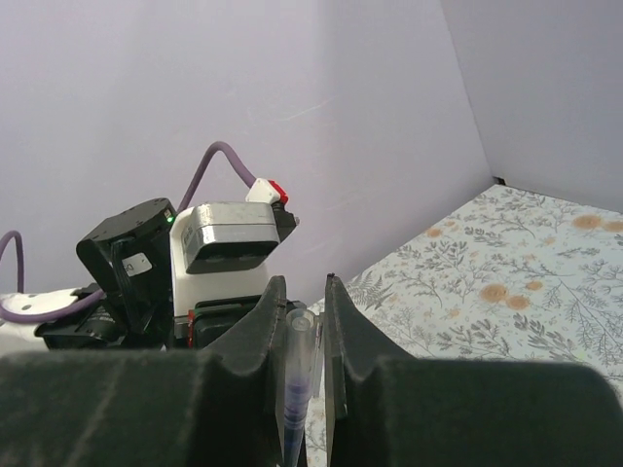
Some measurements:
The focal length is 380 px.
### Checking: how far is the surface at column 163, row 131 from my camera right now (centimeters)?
The depth is 62.6 cm.

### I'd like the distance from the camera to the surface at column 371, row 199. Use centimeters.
Close to 79.2 cm.

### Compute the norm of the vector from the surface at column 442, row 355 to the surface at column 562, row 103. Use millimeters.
approx 431 mm

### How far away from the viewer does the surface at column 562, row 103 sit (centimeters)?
Its depth is about 58.8 cm.

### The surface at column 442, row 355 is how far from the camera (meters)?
Depth: 0.521 m.

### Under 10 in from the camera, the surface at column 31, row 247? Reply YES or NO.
NO

